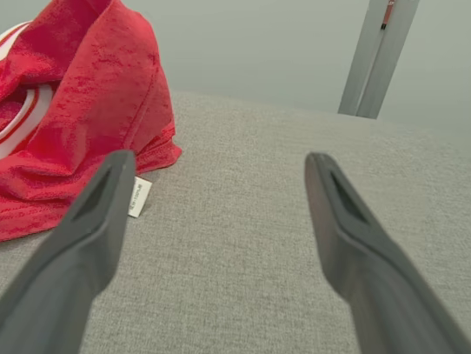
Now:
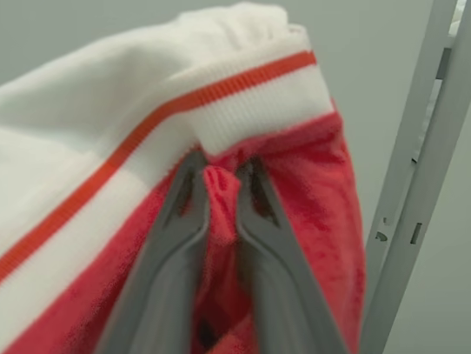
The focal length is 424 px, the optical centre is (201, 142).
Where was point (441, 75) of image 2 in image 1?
out of view
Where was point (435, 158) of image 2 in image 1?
out of view
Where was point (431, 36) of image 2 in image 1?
out of view
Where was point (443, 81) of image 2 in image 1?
out of view
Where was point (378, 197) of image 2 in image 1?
out of view
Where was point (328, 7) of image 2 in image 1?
out of view
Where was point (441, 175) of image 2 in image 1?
out of view
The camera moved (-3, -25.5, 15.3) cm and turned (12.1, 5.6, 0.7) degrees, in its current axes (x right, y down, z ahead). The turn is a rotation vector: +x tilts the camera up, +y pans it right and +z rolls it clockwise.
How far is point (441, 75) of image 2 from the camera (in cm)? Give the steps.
Same point in image 1: out of view, so can't triangulate
Depth ≈ 54.1 cm
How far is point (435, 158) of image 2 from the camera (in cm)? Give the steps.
Same point in image 1: out of view, so can't triangulate
Depth ≈ 57.0 cm
